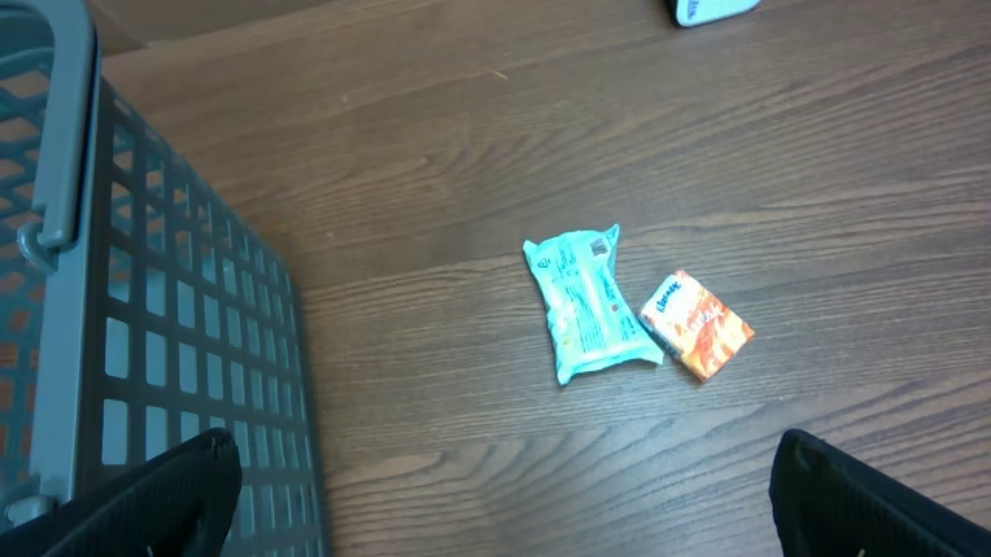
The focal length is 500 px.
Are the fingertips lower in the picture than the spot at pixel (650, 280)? Yes.
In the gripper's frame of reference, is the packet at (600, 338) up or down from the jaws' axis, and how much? Move 14.1 cm down.
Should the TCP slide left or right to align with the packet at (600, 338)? Pretty sure it's right.
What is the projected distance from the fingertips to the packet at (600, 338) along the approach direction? Approximately 26.1 cm.
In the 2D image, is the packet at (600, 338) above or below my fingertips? In the 2D image, the packet at (600, 338) is above the fingertips.
